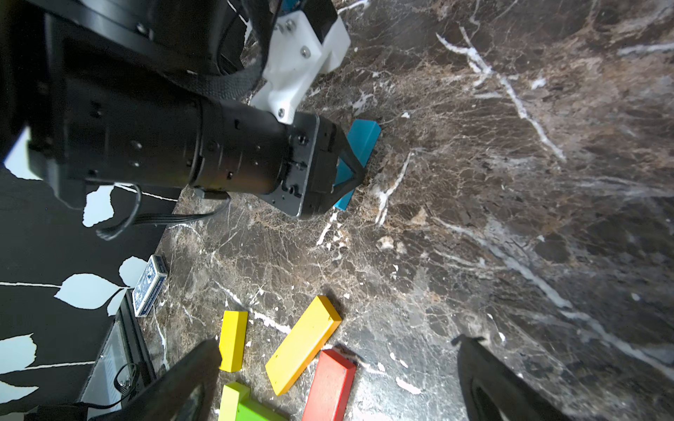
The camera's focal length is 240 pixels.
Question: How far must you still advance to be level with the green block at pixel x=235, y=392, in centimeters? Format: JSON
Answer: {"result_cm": 8.3}

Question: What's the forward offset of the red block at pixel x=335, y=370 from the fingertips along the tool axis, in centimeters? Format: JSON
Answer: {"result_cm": 5.8}

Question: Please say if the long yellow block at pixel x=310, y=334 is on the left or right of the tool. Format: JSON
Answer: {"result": "left"}

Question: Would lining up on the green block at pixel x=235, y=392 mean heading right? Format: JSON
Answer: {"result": false}

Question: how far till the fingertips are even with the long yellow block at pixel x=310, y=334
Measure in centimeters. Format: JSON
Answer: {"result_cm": 8.6}

